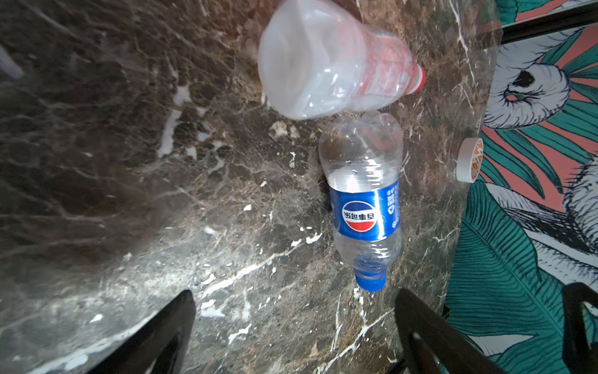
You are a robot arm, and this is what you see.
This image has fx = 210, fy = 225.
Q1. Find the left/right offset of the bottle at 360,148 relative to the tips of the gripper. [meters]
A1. right 0.055 meters

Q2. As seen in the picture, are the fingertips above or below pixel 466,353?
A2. above

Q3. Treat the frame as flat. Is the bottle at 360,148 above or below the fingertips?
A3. above

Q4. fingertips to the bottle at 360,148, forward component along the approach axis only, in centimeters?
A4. 9.7 centimeters

